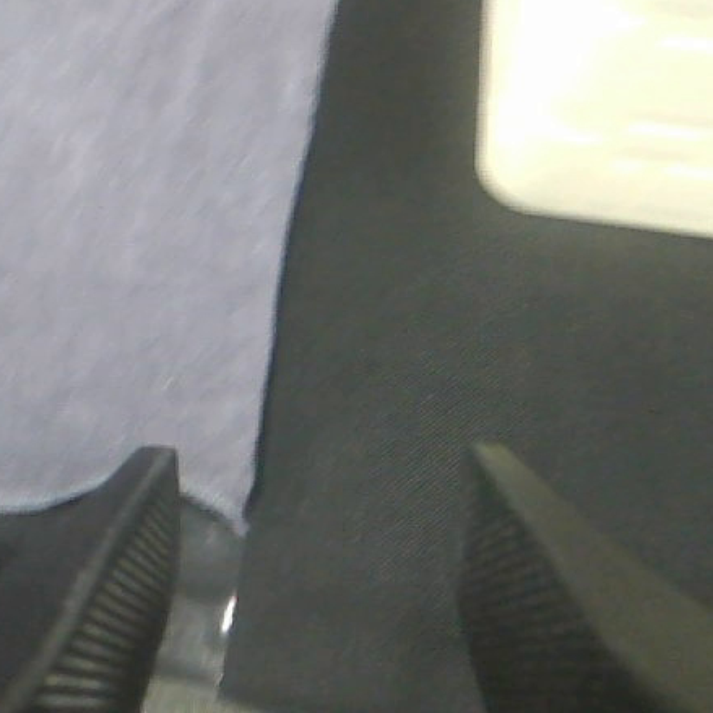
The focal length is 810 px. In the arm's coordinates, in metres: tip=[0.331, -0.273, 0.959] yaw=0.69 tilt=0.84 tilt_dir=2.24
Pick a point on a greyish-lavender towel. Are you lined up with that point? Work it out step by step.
Greyish-lavender towel: at (54, 124)
Going straight down, the gripper lands at: (285, 638)
Offset right in the image: about -0.132 m
Offset up in the image: about 0.263 m
Image right, in the arm's axes = (cos(yaw), sin(yaw)) = (cos(0.69), sin(0.69)) = (0.771, 0.637)
Image up, in the arm's axes = (-sin(yaw), cos(yaw)) = (-0.637, 0.771)
Move = offset right * image right + offset up * image up = -0.132 * (0.771, 0.637) + 0.263 * (-0.637, 0.771) = (-0.269, 0.119) m
Target = tip + move = (0.331, -0.273) + (-0.269, 0.119) = (0.062, -0.154) m
Length of the move = sqrt((-0.269)^2 + 0.119^2) = 0.294 m
Lined up (within 0.02 m)? 0.294 >= 0.02, so no
